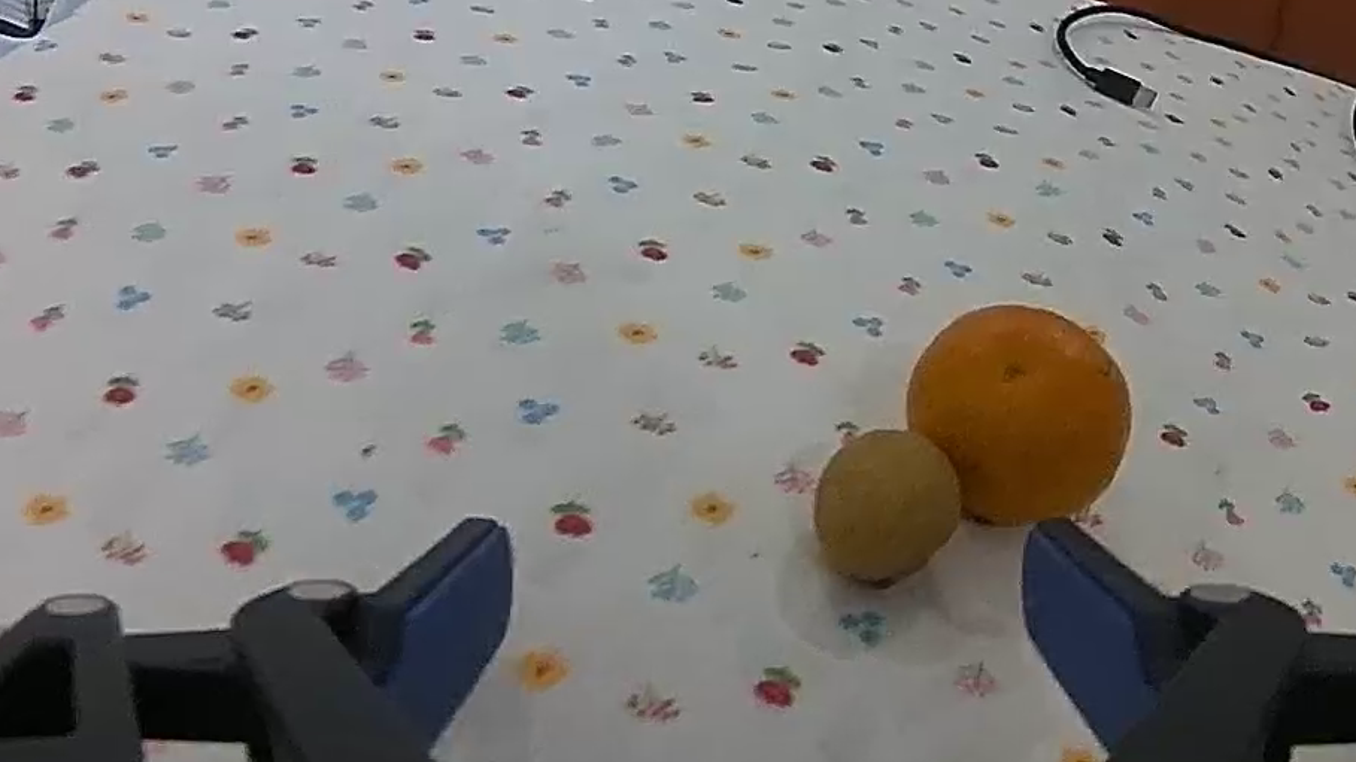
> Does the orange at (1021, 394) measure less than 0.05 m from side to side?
Yes.
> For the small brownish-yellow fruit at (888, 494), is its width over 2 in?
No.
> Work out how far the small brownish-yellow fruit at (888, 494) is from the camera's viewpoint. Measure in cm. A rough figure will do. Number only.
18
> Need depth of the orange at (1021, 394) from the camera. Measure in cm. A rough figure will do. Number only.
19
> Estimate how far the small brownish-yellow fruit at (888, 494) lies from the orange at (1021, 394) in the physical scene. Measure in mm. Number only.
31
